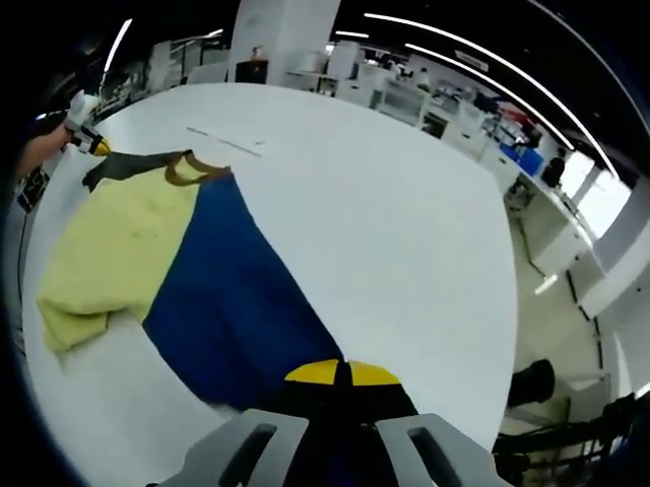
Please tell me the depth of the blue sleeve at (239, 304) as seen from the camera.
(A) 14 centimetres
(B) 21 centimetres
(C) 10 centimetres
A

Okay, the surface at (510, 204) versus the surface at (364, 105): which one's closer to the camera?
(A) the surface at (364, 105)
(B) the surface at (510, 204)
A

What's the z-distance of the surface at (320, 143) from the camera?
(A) 36 centimetres
(B) 21 centimetres
A

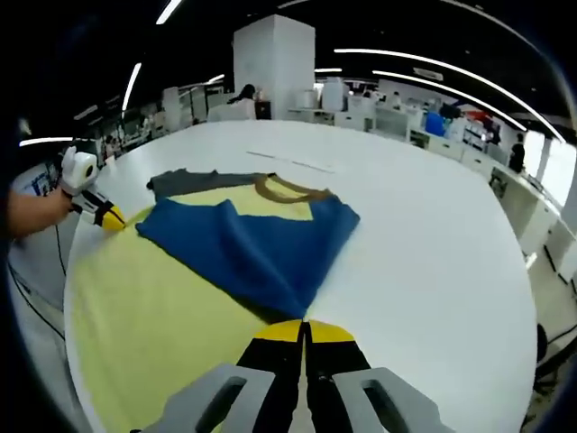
Please tell me the depth of the blue sleeve at (258, 244) as seen from the camera.
(A) 11 centimetres
(B) 6 centimetres
(C) 38 centimetres
(D) 20 centimetres
D

Okay, the garment at (144, 307) versus the table at (433, 271): which one's closer to the camera?
(A) the garment
(B) the table
A

What's the z-distance of the surface at (424, 308) from the camera?
(A) 14 centimetres
(B) 9 centimetres
A

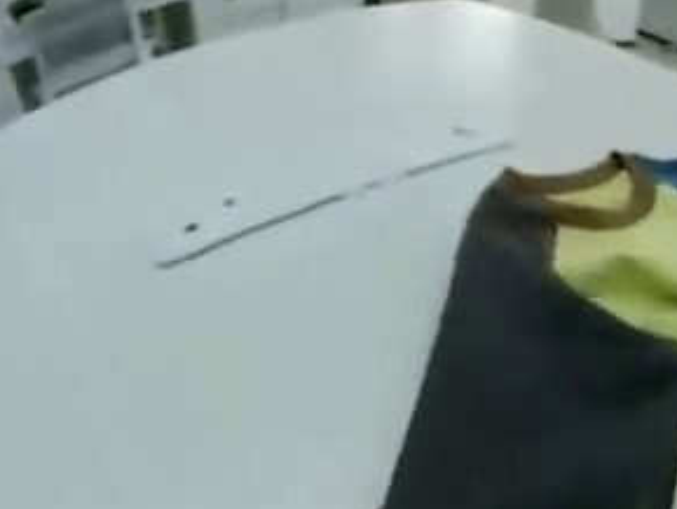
Please tell me the depth of the brown collar at (607, 212) as seen from the camera.
(A) 14 centimetres
(B) 20 centimetres
(C) 29 centimetres
C

Okay, the surface at (216, 184) versus the round white tabletop at (73, 421): which one's closer to the camera?
(A) the surface at (216, 184)
(B) the round white tabletop at (73, 421)
B

What's the z-distance of the surface at (350, 26) from the camera?
(A) 43 centimetres
(B) 25 centimetres
(C) 76 centimetres
(D) 14 centimetres
C

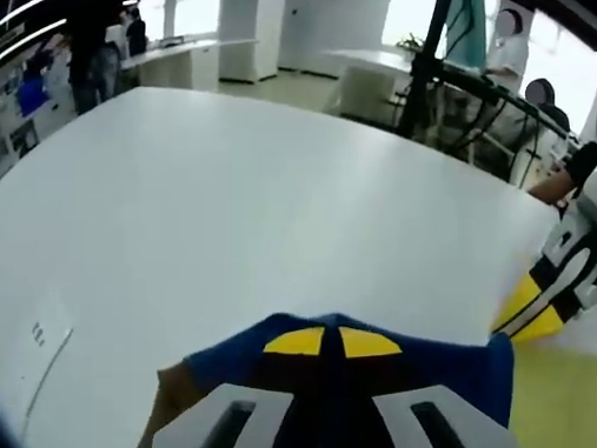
Please tell me the depth of the worktop at (239, 205) as seen from the camera.
(A) 35 centimetres
(B) 22 centimetres
(C) 57 centimetres
B

Okay, the surface at (283, 269) versus the surface at (250, 173): which one's closer to the camera?
(A) the surface at (250, 173)
(B) the surface at (283, 269)
B

What's the z-distance of the garment at (464, 369) from the camera?
(A) 116 centimetres
(B) 53 centimetres
(C) 24 centimetres
(D) 11 centimetres
D

